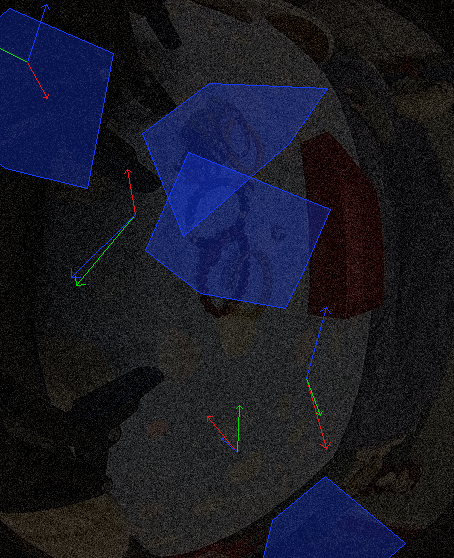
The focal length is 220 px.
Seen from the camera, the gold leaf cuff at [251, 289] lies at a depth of 189 mm.
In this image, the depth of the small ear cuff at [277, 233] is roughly 212 mm.
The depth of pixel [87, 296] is 112 mm.
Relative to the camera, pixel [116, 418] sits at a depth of 68 mm.
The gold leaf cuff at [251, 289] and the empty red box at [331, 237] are 119 mm apart.
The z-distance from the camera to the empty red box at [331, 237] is 220 mm.
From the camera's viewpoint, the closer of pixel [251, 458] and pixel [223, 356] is pixel [223, 356].
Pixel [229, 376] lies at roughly 175 mm from the camera.
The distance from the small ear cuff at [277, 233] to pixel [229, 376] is 146 mm.
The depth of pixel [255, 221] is 192 mm.
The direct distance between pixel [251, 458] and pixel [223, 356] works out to 164 mm.
